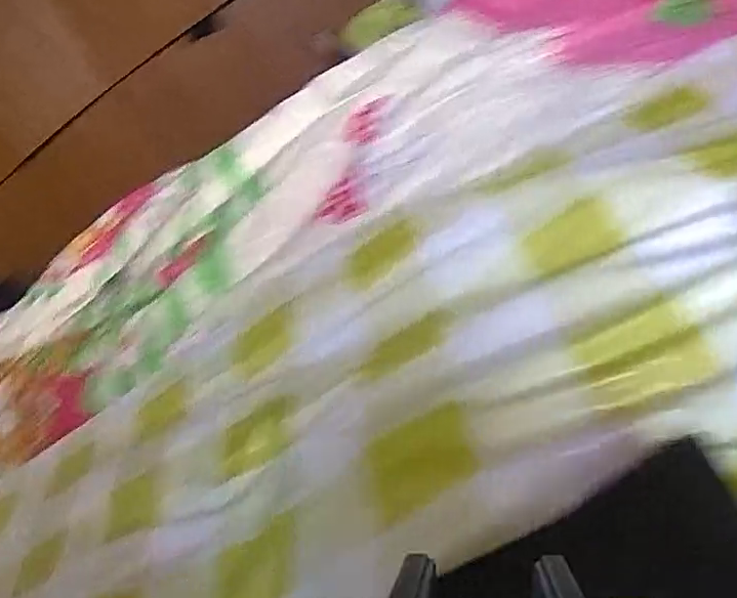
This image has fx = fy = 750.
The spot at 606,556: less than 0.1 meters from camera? no
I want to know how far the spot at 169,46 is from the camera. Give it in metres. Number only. 2.11
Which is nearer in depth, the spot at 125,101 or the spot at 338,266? spot at 338,266
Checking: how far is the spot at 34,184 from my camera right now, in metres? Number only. 2.27
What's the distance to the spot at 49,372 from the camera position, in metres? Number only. 0.81
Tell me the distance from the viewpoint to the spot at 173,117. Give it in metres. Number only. 2.21
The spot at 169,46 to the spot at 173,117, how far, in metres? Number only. 0.22
